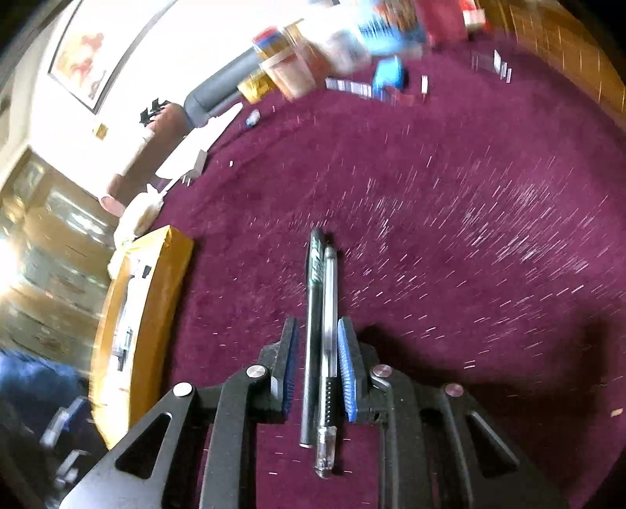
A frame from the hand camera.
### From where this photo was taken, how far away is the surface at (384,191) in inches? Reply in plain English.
About 6.5 inches from the camera.

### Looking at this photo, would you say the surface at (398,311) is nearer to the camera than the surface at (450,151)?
yes

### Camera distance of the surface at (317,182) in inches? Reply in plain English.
Somewhere near 8.1 inches.

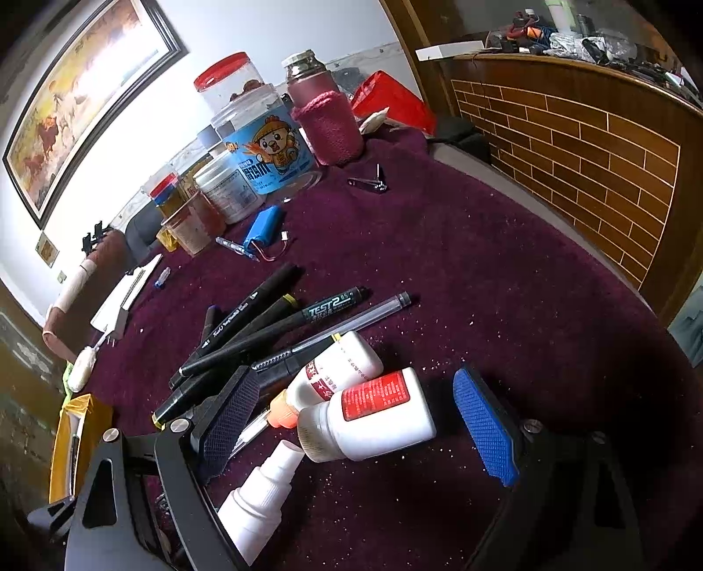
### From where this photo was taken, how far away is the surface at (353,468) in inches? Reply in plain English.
About 4.6 inches from the camera.

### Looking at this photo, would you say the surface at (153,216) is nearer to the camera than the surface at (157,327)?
no

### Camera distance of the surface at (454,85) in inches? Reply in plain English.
Somewhere near 32.6 inches.

